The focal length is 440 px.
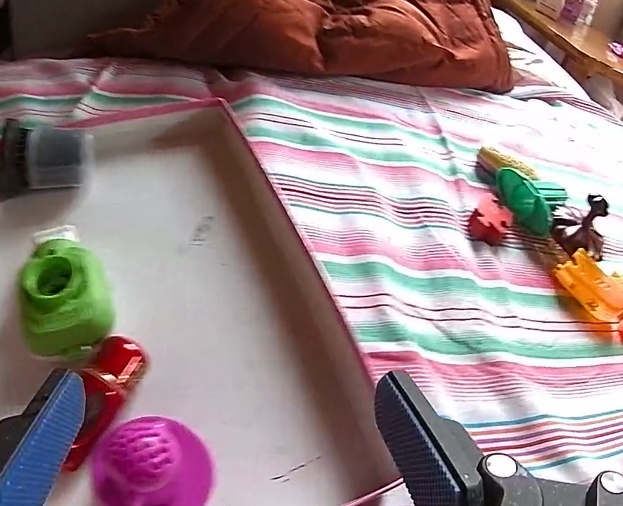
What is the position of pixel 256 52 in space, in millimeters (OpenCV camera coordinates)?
(-49, -205, 412)

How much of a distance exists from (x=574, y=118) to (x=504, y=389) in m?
0.511

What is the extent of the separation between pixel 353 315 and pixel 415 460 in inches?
6.69

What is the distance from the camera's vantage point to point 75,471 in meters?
0.166

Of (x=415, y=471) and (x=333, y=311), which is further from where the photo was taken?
(x=333, y=311)

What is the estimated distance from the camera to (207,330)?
0.764 ft

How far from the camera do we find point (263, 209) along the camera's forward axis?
28.4cm

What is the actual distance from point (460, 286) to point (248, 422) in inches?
6.76

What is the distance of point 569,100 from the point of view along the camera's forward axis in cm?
60.0

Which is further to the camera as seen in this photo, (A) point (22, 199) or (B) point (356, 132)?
(B) point (356, 132)

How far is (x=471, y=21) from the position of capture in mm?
516

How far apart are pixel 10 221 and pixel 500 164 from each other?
0.419m

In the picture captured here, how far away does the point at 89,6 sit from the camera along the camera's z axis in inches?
30.62

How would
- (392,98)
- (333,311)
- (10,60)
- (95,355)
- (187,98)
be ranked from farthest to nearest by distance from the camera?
1. (10,60)
2. (392,98)
3. (187,98)
4. (333,311)
5. (95,355)

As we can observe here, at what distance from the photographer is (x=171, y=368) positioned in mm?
214

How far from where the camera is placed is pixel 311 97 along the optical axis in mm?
421

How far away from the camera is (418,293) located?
0.287 m

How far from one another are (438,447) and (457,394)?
0.172 meters

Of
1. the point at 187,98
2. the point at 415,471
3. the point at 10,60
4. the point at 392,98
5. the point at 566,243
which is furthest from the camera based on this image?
the point at 10,60

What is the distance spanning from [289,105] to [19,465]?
0.376 meters

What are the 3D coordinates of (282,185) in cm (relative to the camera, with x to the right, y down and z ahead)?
(-2.1, -4.9, 31.8)

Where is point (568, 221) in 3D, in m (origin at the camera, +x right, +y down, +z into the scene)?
(0.224, -0.026, 0.331)

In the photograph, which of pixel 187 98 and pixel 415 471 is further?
pixel 187 98
